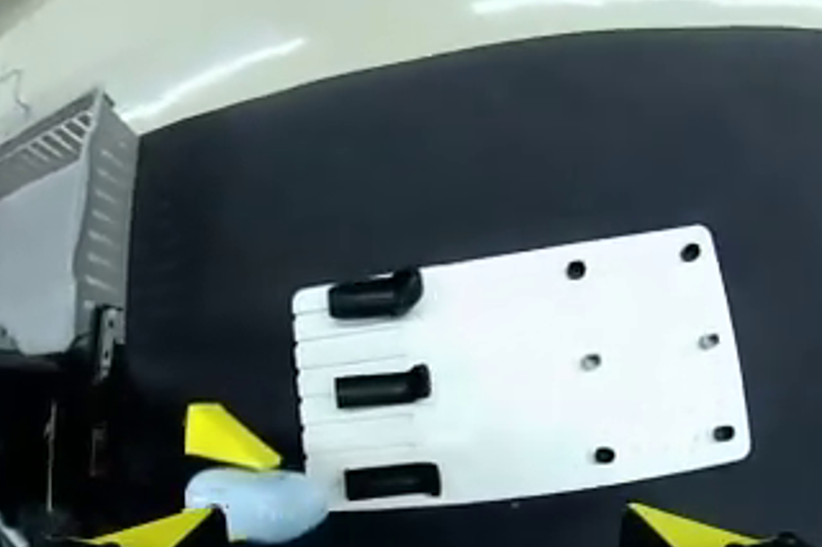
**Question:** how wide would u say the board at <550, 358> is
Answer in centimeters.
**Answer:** 15.8 centimeters

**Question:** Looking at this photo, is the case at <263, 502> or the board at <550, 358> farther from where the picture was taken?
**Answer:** the board

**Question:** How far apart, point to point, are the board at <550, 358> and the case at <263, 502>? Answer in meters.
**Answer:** 0.213 meters

